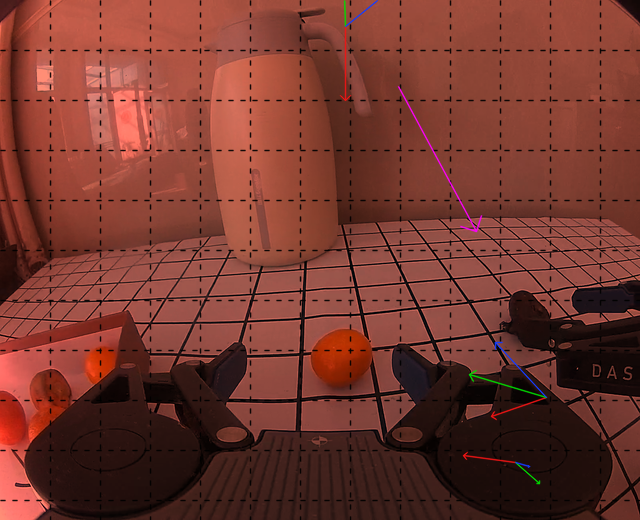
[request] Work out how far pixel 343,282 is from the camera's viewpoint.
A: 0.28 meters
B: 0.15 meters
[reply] A
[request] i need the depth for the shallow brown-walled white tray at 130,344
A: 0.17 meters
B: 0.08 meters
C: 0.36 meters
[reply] A
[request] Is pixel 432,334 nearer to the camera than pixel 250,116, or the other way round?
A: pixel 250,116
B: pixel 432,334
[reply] B
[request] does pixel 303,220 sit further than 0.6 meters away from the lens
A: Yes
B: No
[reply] B
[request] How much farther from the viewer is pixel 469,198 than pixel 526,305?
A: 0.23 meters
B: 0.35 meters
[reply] A
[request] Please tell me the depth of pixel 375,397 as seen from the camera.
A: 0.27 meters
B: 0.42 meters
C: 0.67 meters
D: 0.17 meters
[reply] D
